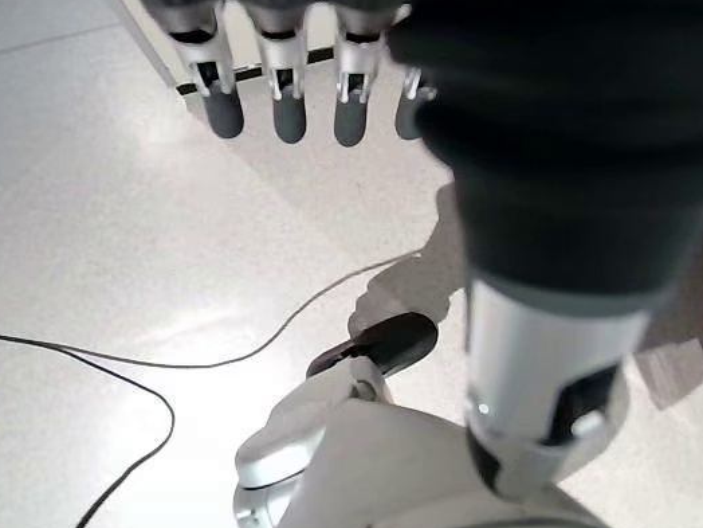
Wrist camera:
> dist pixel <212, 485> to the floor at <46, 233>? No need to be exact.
19 inches.
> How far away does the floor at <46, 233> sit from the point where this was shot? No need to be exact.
26 inches.
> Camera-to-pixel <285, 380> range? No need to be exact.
24 inches.
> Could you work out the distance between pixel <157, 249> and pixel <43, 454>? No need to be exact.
14 inches.
